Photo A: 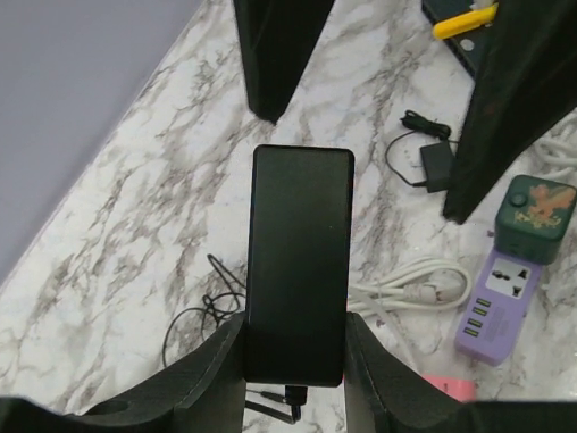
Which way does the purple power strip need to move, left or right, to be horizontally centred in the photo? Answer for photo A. left
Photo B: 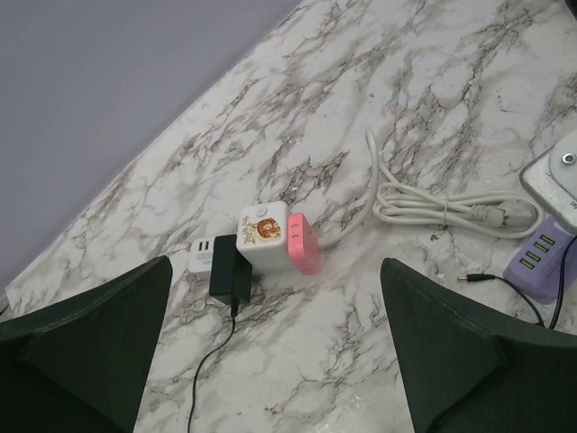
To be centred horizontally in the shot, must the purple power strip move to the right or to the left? left
